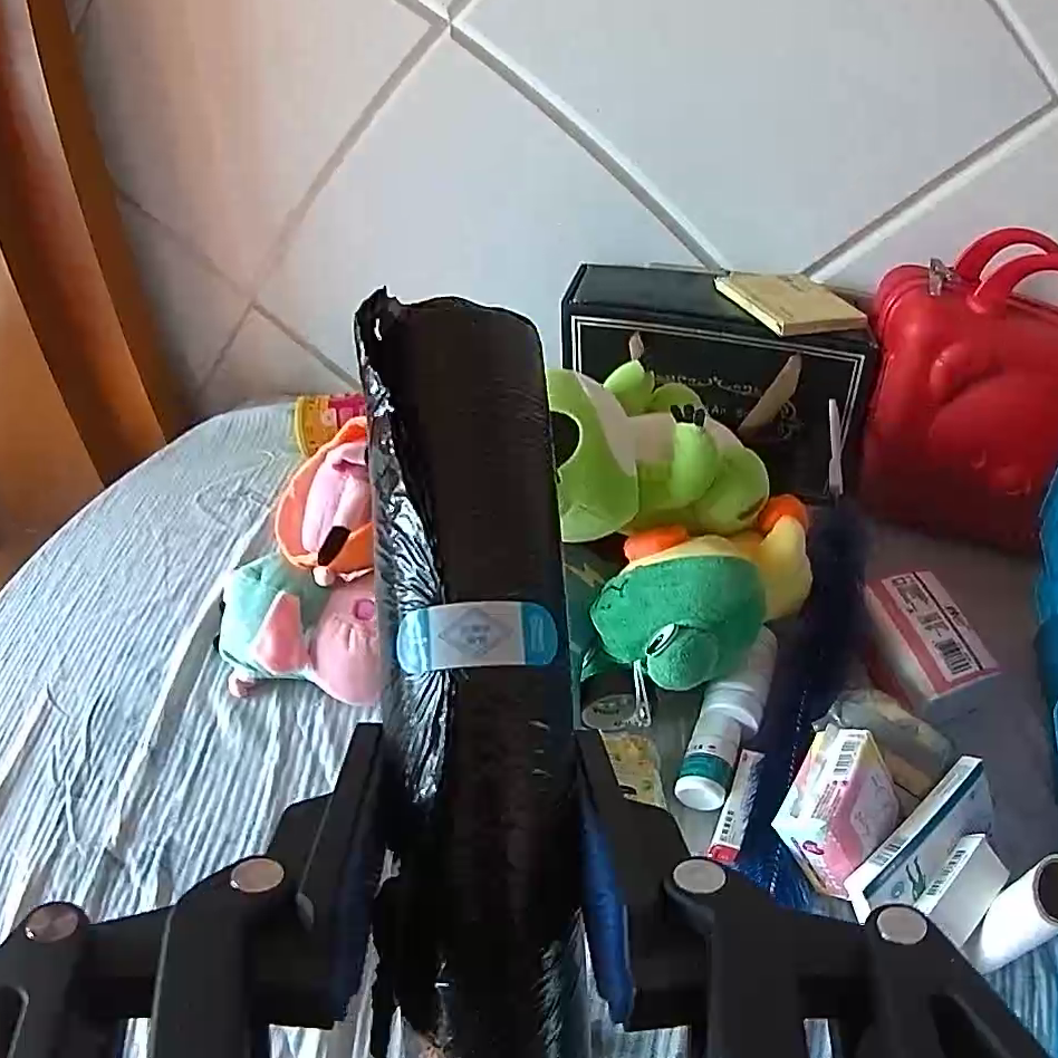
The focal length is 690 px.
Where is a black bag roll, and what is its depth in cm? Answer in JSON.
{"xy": [481, 931], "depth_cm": 9.3}
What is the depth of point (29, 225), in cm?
64.3
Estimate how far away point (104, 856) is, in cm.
42.7
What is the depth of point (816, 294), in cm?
53.0
